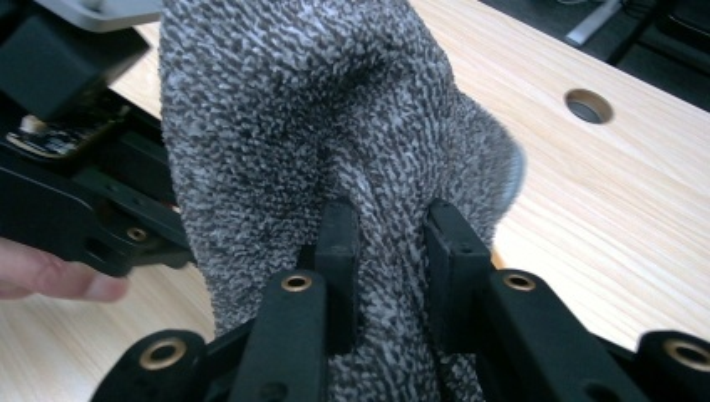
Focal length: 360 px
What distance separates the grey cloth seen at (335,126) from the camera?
0.09 m, roughly.

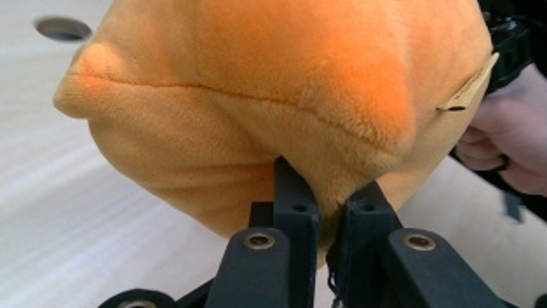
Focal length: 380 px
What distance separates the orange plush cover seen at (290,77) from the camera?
0.08 m, roughly.

